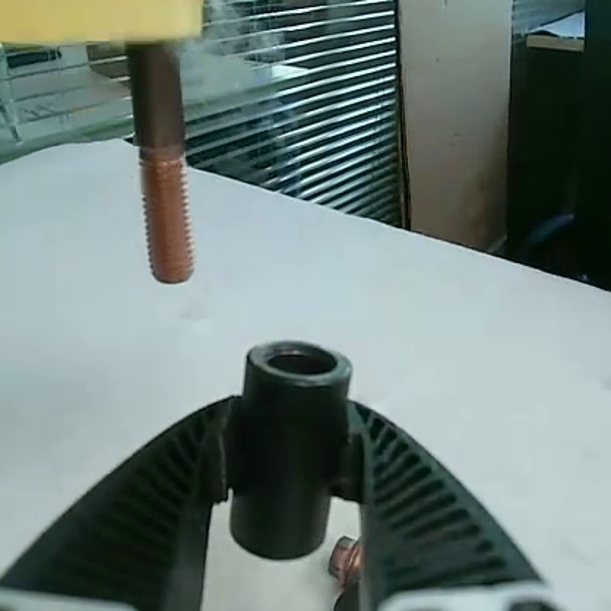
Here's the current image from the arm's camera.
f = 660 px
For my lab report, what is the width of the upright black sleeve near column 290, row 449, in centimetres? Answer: The physical width of the upright black sleeve near column 290, row 449 comes out to 2.2 cm.
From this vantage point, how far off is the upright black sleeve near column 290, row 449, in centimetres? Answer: From the lens, the upright black sleeve near column 290, row 449 is about 11.8 cm away.
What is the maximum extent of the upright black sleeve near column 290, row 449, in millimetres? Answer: Based on the photo, the length of the upright black sleeve near column 290, row 449 is estimated at 41 mm.
